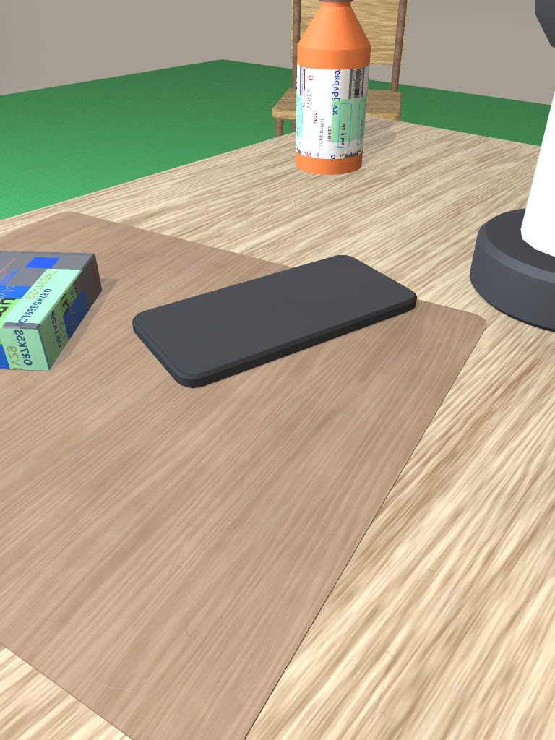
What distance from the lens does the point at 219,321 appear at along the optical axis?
33.3 cm

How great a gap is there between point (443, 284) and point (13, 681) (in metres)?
0.32

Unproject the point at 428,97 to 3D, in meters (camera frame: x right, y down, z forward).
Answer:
(1.123, -2.018, 4.395)

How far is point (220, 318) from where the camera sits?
1.101 ft

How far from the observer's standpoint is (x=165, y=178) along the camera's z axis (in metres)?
0.57

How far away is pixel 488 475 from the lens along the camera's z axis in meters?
0.25

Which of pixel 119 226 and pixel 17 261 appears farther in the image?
pixel 119 226

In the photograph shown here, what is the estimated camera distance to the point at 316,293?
0.36m

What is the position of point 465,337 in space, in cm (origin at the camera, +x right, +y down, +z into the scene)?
(10.6, -1.9, 33.4)

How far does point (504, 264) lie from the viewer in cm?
34.1

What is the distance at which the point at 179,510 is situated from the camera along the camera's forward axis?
9.11 inches

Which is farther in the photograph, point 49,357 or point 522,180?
point 522,180

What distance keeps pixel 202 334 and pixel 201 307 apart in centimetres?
3.0

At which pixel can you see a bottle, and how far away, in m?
(332, 91), 0.534 m

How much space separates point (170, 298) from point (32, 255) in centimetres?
8.7

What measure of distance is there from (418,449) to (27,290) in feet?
0.73

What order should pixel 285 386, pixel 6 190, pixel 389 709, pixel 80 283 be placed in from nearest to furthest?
1. pixel 389 709
2. pixel 285 386
3. pixel 80 283
4. pixel 6 190

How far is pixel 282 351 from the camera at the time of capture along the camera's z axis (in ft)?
1.03
